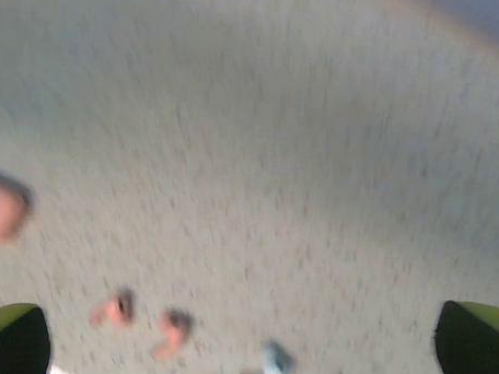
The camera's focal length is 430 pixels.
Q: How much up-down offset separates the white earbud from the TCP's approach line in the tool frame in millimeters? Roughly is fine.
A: 162 millimetres down relative to the gripper axis.
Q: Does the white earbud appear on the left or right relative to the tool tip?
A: The white earbud? right.
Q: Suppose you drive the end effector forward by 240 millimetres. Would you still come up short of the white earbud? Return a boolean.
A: false
